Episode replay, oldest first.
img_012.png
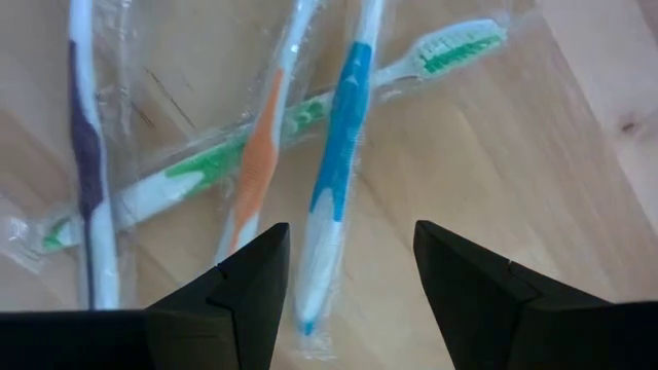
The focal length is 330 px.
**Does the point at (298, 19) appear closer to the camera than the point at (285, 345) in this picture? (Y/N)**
Y

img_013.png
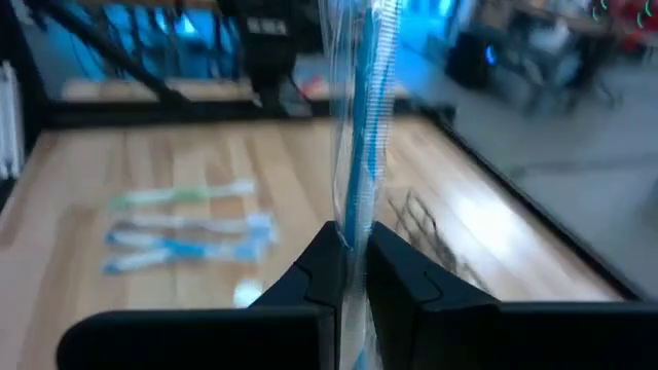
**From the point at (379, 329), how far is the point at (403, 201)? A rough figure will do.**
Roughly 45 cm

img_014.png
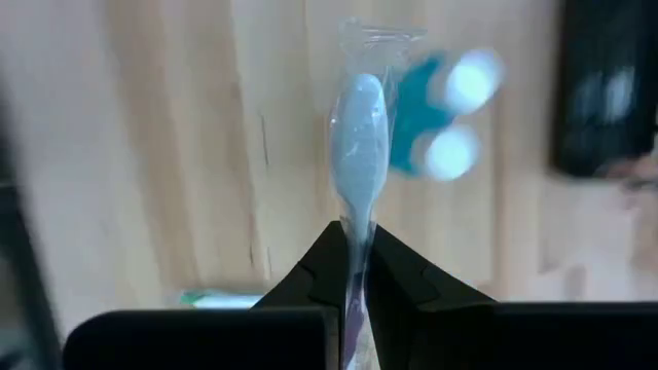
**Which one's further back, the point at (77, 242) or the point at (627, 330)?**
The point at (77, 242)

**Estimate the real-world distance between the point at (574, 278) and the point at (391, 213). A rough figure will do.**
Roughly 17 cm

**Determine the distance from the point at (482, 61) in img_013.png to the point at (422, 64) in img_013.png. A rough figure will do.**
Roughly 75 cm

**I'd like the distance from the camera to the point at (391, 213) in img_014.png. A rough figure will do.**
Roughly 24 cm

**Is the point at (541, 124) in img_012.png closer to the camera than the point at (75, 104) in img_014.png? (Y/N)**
Y

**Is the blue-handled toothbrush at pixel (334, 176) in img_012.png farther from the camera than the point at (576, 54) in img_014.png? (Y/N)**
N

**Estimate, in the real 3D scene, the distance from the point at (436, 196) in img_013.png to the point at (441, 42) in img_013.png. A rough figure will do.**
Roughly 393 cm

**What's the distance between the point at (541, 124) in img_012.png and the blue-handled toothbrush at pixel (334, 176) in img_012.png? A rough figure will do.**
Roughly 8 cm

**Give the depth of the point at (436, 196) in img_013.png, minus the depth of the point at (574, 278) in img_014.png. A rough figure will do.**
26 cm

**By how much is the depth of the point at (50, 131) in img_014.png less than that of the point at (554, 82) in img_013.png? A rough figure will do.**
288 cm

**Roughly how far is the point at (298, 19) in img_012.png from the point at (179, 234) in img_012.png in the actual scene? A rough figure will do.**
Roughly 9 cm

